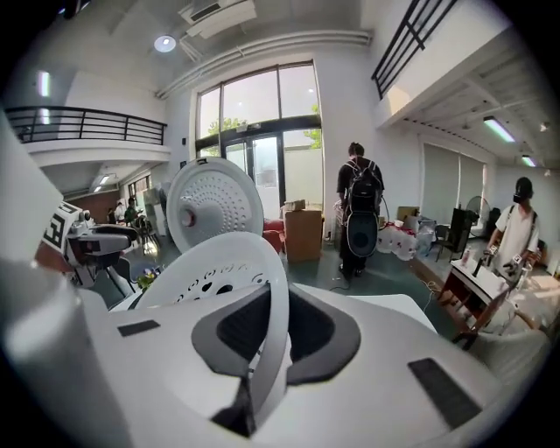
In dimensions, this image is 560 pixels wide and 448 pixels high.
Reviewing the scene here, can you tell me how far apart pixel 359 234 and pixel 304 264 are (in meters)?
0.969

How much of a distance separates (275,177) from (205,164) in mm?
2966

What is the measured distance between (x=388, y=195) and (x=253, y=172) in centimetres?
313.1

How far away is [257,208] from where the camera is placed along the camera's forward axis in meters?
0.250

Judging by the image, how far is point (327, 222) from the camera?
2774 mm

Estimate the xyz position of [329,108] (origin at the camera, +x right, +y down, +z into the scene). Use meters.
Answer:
(0.999, -2.309, 2.171)

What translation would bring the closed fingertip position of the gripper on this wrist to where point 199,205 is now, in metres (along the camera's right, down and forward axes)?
(-0.179, -0.086, 0.165)

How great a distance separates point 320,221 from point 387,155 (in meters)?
2.114

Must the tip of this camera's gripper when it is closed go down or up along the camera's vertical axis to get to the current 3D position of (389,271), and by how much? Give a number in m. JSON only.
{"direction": "down", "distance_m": 0.695}

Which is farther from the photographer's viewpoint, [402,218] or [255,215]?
[402,218]

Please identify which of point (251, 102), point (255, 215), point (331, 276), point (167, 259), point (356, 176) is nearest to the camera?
point (255, 215)

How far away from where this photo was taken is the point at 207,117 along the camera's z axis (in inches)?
120.46

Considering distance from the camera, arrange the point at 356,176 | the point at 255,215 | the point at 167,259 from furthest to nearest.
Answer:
1. the point at 167,259
2. the point at 356,176
3. the point at 255,215

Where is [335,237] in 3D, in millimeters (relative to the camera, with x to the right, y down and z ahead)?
(1021, 338, 2367)

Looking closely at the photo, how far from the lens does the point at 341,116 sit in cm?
216.4

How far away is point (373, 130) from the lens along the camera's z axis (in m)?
2.072

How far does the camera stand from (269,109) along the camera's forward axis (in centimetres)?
267.9

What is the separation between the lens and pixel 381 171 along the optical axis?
7.364 feet

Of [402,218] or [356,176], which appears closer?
[356,176]

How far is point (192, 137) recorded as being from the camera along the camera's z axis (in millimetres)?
3112

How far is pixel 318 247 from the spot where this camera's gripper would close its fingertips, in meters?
1.971

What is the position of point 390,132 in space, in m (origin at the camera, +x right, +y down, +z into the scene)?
(2.266, -1.802, 1.970)

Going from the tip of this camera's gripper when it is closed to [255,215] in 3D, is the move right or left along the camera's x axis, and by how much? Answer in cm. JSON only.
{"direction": "left", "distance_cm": 4.2}

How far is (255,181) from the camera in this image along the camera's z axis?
3.206 meters

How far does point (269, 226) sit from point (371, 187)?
1.530 meters

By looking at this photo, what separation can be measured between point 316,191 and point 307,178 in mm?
345

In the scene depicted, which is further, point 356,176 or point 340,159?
point 340,159
